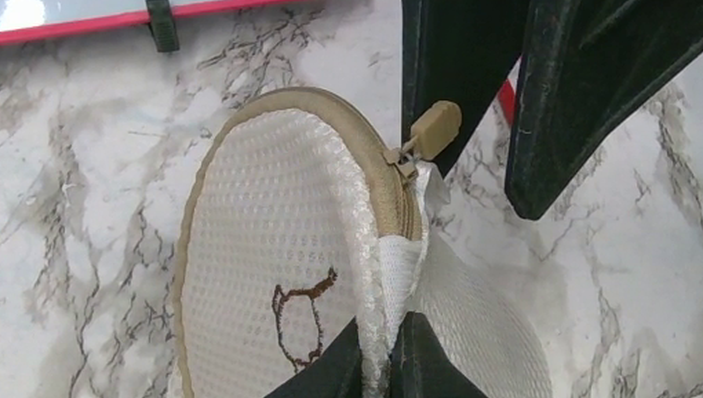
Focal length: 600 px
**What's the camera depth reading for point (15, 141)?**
36.9 centimeters

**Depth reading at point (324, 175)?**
15.5 centimeters

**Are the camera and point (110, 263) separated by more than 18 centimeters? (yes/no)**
Yes

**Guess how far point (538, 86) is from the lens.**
12.1 centimeters

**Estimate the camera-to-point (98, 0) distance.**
37.6 centimeters

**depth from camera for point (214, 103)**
39.2 centimeters

